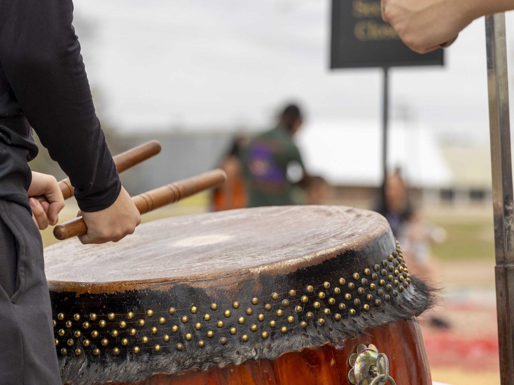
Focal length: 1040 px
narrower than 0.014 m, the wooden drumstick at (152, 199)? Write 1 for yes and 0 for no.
0
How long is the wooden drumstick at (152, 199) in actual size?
0.34 m.
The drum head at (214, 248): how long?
0.60 m.
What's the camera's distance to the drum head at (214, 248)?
1.80 m.
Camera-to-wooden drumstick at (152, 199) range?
1.86 m.
